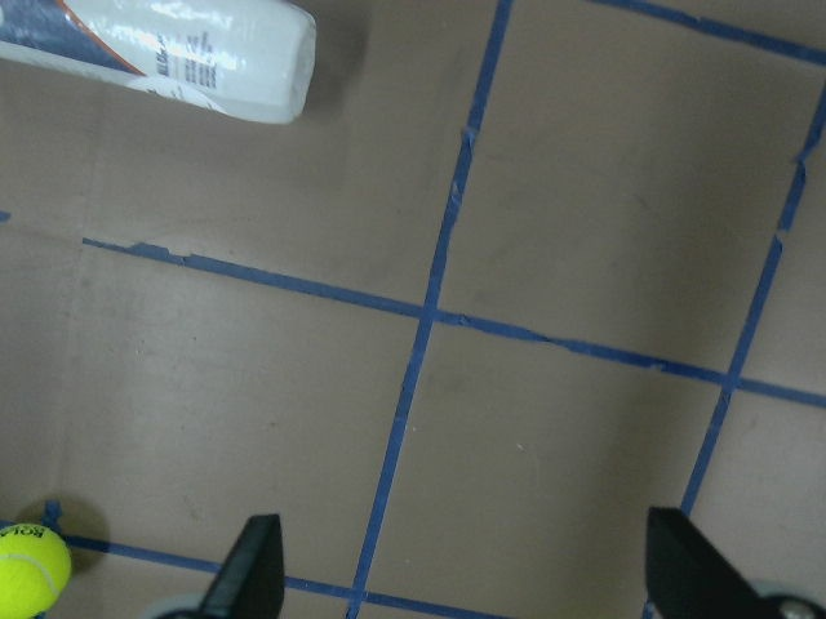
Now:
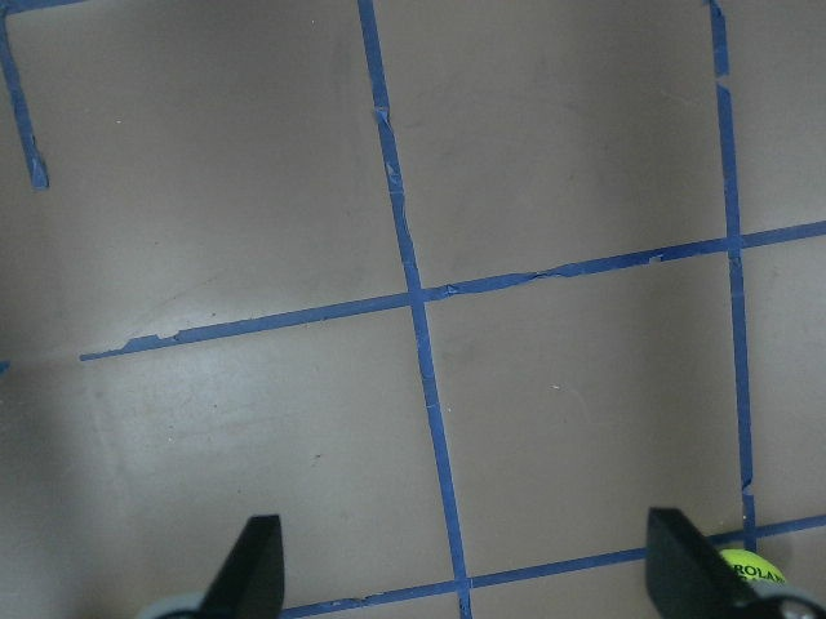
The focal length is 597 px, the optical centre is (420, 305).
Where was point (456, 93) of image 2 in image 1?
[544, 143]
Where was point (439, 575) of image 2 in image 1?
[339, 578]
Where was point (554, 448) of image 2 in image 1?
[494, 502]
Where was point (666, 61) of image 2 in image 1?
[740, 195]
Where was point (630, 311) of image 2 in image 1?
[615, 405]
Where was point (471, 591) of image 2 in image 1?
[362, 604]
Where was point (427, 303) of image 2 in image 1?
[436, 324]
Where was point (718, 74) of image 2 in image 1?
[779, 227]
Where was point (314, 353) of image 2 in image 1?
[310, 327]
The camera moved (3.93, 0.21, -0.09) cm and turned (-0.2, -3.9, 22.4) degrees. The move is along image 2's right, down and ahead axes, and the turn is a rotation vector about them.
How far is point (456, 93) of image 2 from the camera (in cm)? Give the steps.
Match in image 1: (544, 143)
Lens distortion: small
Corrected for the turn = (544, 143) rotated by (0.2, 3.9, -22.4) degrees = (513, 95)
Disparity in x = 513 - 456 = 57 px
Pixels from centre = 513 - 420 = 93 px
Depth = (focal length × move right - pixels from centre × move ahead) / disparity = (597 × 3.93 - 93 × (-0.09)) / 57 = (2346.21 - (-8.37)) / 57 = 2354.58 / 57 = 41.3 cm
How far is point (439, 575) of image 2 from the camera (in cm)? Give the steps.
Match in image 1: (339, 578)
Lens distortion: small
Corrected for the turn = (339, 578) rotated by (0.2, 3.9, -22.4) degrees = (488, 578)
Disparity in x = 488 - 439 = 49 px
Pixels from centre = 488 - 420 = 68 px
Depth = (focal length × move right - pixels from centre × move ahead) / disparity = (597 × 3.93 - 68 × (-0.09)) / 49 = (2346.21 - (-6.12)) / 49 = 2352.33 / 49 = 48.0 cm
